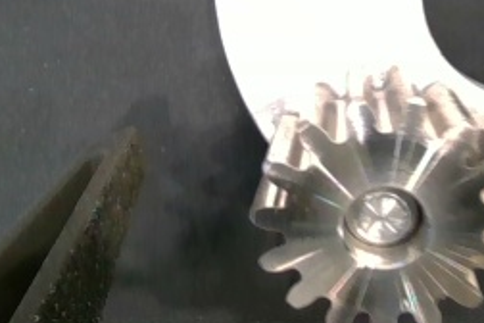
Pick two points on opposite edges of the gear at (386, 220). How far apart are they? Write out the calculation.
True size ≈ 4.0 cm
Opposite edges: (360, 94), (405, 312)
Size in the image = sqrt((405 - 360)^2 + (312 - 94)^2) = 223 px
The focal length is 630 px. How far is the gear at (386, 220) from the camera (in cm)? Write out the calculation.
Depth = focal length * true size / size in the image = 630 * 4.0 / 223 = 11.3 cm
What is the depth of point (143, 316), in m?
0.18
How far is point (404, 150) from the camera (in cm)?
10.2
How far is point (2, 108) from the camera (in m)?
0.16
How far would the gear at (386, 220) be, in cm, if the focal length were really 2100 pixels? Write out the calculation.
Depth = focal length * true size / size in the image = 2100 * 4.0 / 223 = 37.7 cm
